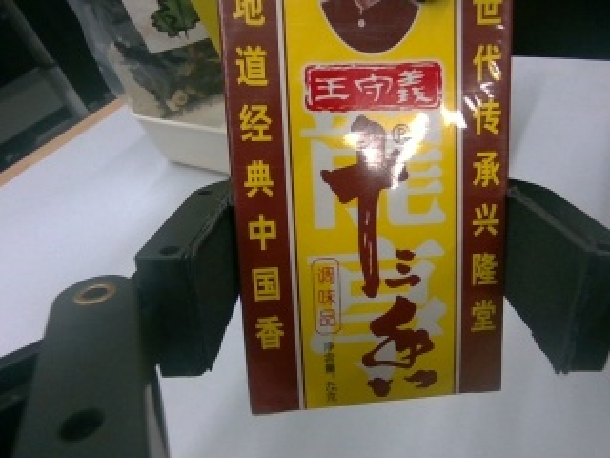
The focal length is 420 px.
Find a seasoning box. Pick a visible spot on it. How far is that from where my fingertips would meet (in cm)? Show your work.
Where the fingertips would meet: at (361, 211), depth ≈ 10.8 cm
Seasoning box: at (366, 81), depth ≈ 8.5 cm
Ahead = object depth - fingertip depth = 8.5 - 10.8 = -2.3 cm
Right of the fingertips ≈ 0.0 cm
Down from the fingertips ≈ -2.6 cm
Distance = √(ahead² + right² + down²) = √((-2.3)² + 0.0² + (-2.6)²) = 3.5 cm
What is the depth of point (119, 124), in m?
0.417
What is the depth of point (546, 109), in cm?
31.1
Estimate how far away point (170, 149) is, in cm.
32.1
